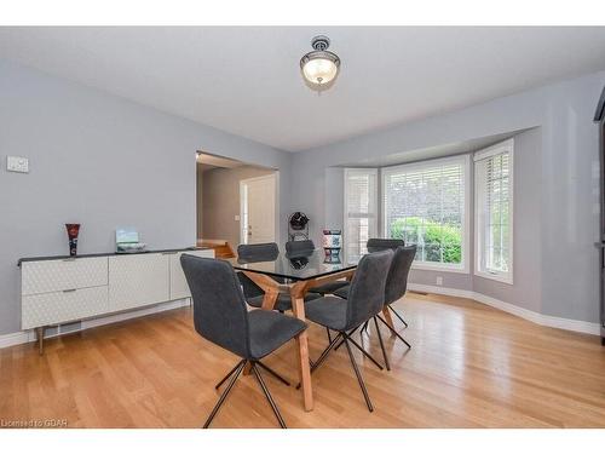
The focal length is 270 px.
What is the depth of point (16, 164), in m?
2.373
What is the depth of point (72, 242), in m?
2.553
